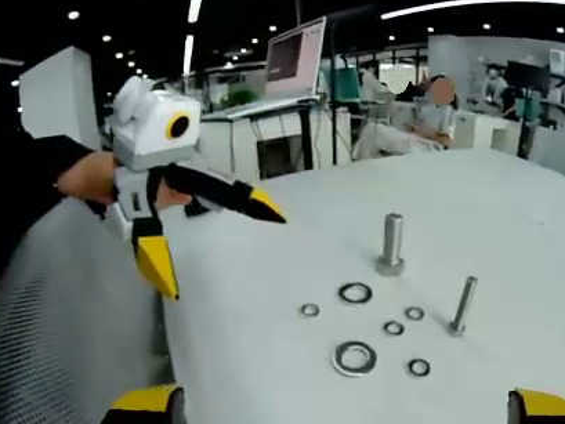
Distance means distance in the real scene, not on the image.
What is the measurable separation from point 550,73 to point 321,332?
3899mm

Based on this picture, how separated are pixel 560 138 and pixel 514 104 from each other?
2890 mm

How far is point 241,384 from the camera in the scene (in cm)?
20.1

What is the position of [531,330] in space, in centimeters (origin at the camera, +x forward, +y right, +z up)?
(18.6, 23.3, -10.4)

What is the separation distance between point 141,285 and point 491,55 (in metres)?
4.65

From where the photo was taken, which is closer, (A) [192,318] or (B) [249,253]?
(A) [192,318]

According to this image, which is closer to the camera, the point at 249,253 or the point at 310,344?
the point at 310,344

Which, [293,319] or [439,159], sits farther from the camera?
[439,159]

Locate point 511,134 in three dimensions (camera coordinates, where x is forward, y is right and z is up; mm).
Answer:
(2716, 2707, 1114)

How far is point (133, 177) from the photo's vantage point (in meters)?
0.23

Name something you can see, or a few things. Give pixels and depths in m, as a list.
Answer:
- large bolt [391,242]: 0.289 m

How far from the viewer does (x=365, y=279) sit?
302 mm

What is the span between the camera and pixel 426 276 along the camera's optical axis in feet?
0.95

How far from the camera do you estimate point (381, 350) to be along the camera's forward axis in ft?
0.69

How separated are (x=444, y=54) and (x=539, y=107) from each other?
1.78 meters

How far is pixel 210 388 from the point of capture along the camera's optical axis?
199 millimetres

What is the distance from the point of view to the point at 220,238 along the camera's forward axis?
438 millimetres

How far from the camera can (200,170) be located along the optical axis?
29.6cm
